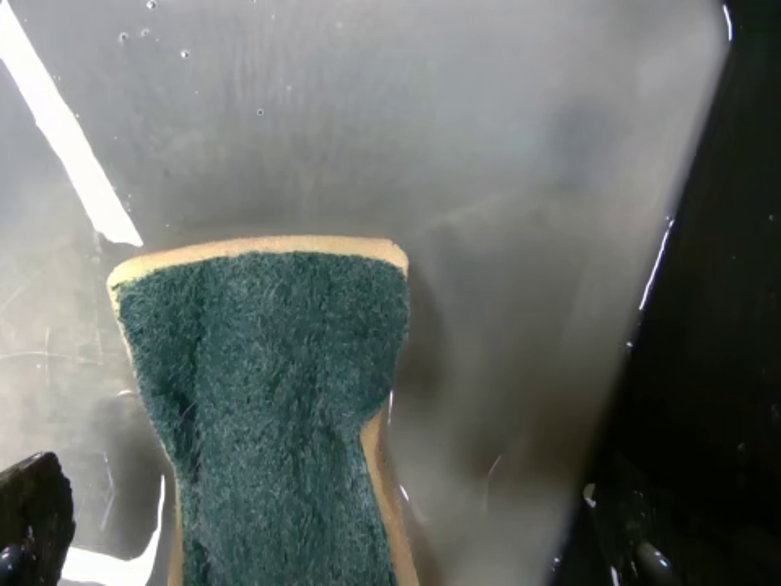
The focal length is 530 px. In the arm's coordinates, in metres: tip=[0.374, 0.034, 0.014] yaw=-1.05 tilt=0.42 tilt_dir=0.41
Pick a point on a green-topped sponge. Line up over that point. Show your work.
Green-topped sponge: pixel (259, 409)
Where the gripper would land: (327, 480)
Gap right in the image ≈ -0.013 m
Gap up in the image ≈ 0.014 m
Image right, in the arm's axes = (cos(yaw), sin(yaw)) = (cos(-1.05), sin(-1.05)) = (0.498, -0.867)
Image up, in the arm's axes = (-sin(yaw), cos(yaw)) = (0.867, 0.498)
Move = gap right × image right + gap up × image up = -0.013 × (0.498, -0.867) + 0.014 × (0.867, 0.498) = (0.006, 0.018) m
New position = tip + move = (0.374, 0.034) + (0.006, 0.018) = (0.380, 0.052) m
Distance to move = √(0.006² + 0.018²) = 0.019 m
Lined up before moving (within 0.02 m)? 0.019 < 0.02, so yes
